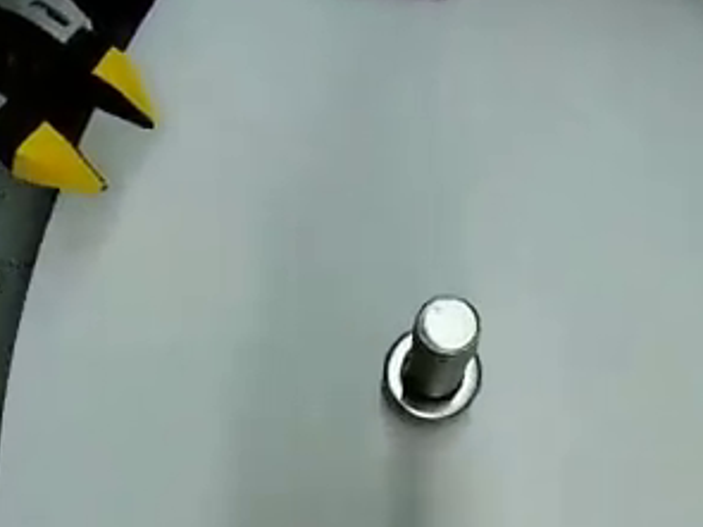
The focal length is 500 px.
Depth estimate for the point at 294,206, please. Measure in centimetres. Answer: 24.0 cm
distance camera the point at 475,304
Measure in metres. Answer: 0.210 m
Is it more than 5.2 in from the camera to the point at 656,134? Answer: yes
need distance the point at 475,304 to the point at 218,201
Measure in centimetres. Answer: 13.4 cm
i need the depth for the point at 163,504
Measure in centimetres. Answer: 17.9 cm
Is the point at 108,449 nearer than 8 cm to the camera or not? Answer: no
